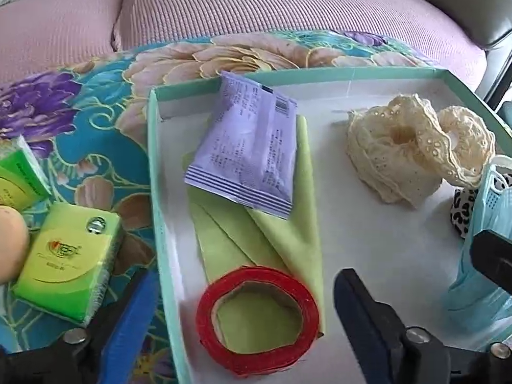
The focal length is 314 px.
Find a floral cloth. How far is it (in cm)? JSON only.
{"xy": [66, 87], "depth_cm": 26.4}
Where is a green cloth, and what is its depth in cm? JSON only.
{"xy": [296, 245], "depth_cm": 16.1}
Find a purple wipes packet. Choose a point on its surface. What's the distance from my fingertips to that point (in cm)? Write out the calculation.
Where the fingertips would meet: pixel (242, 274), depth ≈ 13.1 cm
Purple wipes packet: pixel (250, 153), depth ≈ 18.0 cm
Ahead = object depth - fingertip depth = 18.0 - 13.1 = 4.9 cm
Right of the fingertips ≈ 0.4 cm
Down from the fingertips ≈ -5.7 cm
Straight-line distance = √(ahead² + right² + down²) = √(4.9² + 0.4² + (-5.7)²) = 7.5 cm
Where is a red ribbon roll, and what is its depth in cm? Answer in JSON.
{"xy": [257, 322], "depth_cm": 14.7}
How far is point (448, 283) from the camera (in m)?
0.159
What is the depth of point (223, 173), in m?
0.173
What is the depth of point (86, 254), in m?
0.146
